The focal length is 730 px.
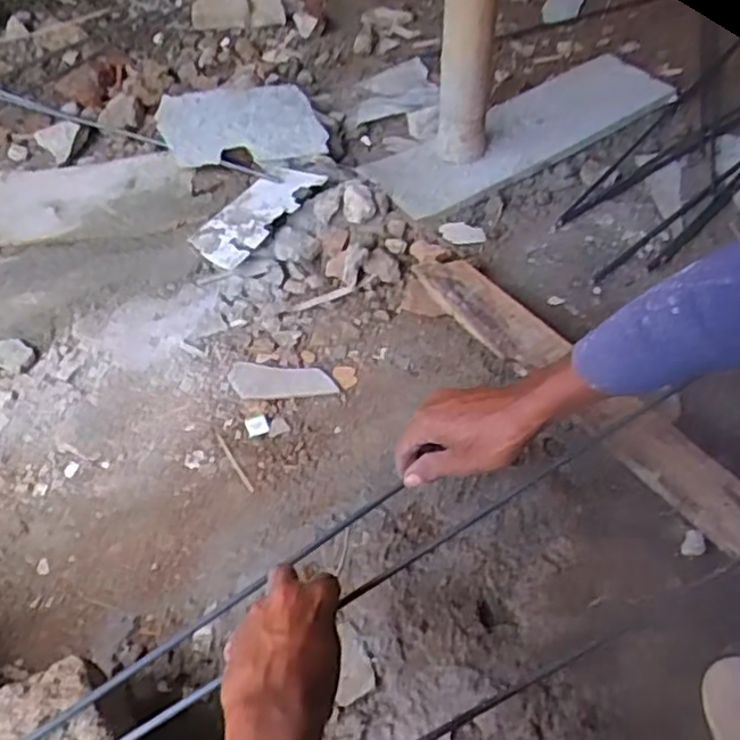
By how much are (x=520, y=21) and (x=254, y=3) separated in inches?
19.74

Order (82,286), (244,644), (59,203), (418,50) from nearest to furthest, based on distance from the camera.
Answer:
(244,644), (82,286), (59,203), (418,50)

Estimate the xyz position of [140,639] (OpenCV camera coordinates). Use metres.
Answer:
(-0.213, 0.250, 0.683)

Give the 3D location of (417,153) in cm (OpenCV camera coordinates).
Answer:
(7.1, -32.7, 110.8)

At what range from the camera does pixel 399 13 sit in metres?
1.395

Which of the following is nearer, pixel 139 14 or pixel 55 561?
pixel 55 561

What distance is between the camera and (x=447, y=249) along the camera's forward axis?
992 millimetres

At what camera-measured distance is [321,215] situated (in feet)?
3.326

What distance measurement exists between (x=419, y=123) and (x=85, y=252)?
542 millimetres

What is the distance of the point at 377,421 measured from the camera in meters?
0.817

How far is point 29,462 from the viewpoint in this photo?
2.576 ft

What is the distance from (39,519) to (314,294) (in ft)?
1.353

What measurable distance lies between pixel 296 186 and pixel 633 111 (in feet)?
1.867

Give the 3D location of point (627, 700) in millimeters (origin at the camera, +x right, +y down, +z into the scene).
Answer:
(232, 297, 660)

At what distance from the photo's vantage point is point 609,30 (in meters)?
1.344

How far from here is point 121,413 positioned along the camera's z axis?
828 millimetres

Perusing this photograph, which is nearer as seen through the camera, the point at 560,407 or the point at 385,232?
the point at 560,407

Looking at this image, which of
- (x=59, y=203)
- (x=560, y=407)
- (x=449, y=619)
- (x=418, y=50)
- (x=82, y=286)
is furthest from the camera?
(x=418, y=50)

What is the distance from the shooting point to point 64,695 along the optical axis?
55.0 cm

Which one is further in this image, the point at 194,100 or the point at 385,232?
the point at 194,100

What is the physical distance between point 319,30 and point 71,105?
0.441m

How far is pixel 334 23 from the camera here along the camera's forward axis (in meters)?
1.280

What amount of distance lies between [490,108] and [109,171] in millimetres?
582
